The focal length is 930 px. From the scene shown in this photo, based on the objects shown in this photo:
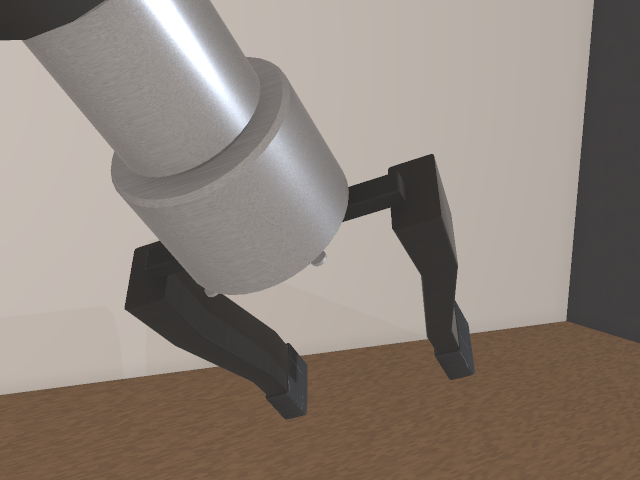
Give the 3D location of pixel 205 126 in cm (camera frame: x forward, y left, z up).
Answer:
(22.8, 2.8, 2.8)

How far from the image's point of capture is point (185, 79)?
220mm

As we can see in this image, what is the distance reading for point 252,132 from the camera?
9.40 inches

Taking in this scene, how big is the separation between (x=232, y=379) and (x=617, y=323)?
209.8 centimetres

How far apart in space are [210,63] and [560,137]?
4.73m

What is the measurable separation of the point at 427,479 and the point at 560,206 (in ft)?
7.80

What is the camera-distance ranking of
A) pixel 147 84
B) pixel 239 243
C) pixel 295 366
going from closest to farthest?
pixel 147 84, pixel 239 243, pixel 295 366

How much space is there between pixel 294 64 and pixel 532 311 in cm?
191.0

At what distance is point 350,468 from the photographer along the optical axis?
289.7cm

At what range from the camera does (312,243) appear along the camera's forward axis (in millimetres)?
257

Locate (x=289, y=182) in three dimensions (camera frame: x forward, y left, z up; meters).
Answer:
(0.244, 0.008, 0.015)

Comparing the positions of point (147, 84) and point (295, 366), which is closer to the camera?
point (147, 84)

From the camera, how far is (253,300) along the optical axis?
394.1 centimetres

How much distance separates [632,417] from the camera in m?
3.49

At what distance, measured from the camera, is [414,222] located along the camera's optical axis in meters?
0.26

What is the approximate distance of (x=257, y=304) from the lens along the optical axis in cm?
395.5

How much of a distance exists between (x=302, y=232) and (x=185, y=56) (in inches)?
2.39

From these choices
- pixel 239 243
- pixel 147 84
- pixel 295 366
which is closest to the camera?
pixel 147 84

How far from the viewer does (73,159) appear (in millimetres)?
3439

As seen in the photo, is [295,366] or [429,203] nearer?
[429,203]

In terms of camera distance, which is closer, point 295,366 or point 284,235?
point 284,235

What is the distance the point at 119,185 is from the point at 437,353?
0.416ft

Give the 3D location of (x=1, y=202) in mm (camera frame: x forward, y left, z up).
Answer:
(3325, 1142, 134)
